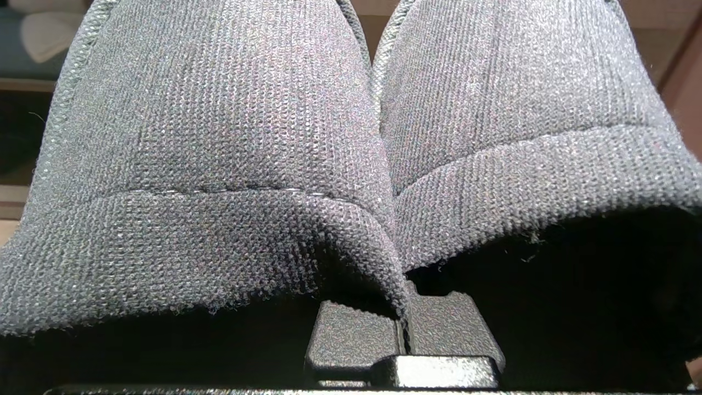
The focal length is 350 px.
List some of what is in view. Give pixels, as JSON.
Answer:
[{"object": "slippers", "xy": [351, 137]}]

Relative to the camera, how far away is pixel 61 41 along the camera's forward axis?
2.477 feet
